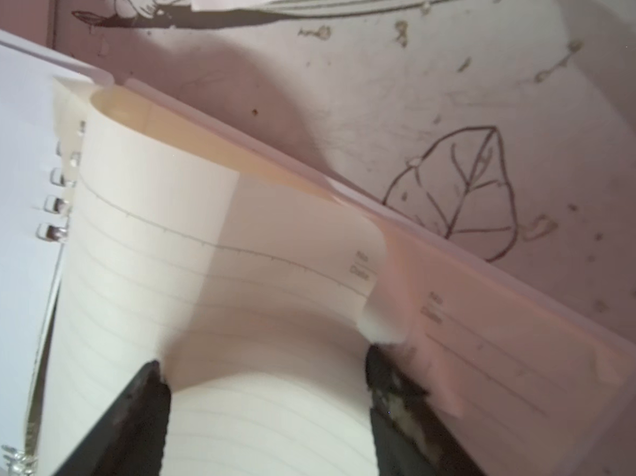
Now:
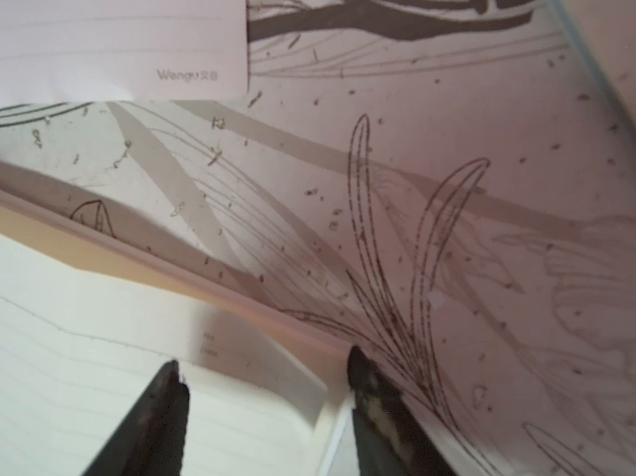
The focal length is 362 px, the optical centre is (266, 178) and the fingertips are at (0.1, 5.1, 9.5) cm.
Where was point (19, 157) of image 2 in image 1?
[364, 58]
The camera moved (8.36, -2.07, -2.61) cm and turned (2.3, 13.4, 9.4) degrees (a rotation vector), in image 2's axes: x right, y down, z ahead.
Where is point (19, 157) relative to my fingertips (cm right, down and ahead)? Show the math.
Same point in image 1: (364, 58)
Lens distortion: small
Corrected for the turn = (364, 58) rotated by (-2.3, -13.4, -9.4) degrees = (258, 70)
Disparity in x = 258 - 19 = 239 px
Pixels from centre = 258 - 266 = -8 px
Depth = (focal length * move right - pixels from centre * move ahead) / disparity = (362 * 8.36 - (-8) * (-2.61)) / 239 = (3026.32 - 20.88) / 239 = 3005.44 / 239 = 12.6 cm
Right of the camera = (x - centre x) * depth / focal length = (19 - 266) * 12.6 / 362 = -8.6 cm
Down from the camera = (y - centre y) * depth / focal length = (157 - 178) * 12.6 / 362 = -0.7 cm
From the fingertips = (right, down, depth) - fingertips = (-8.6, -0.7, 12.6) - (0.1, 5.1, 9.5) = (-8.7, -5.8, 3.1) cm
Between the fingers? no
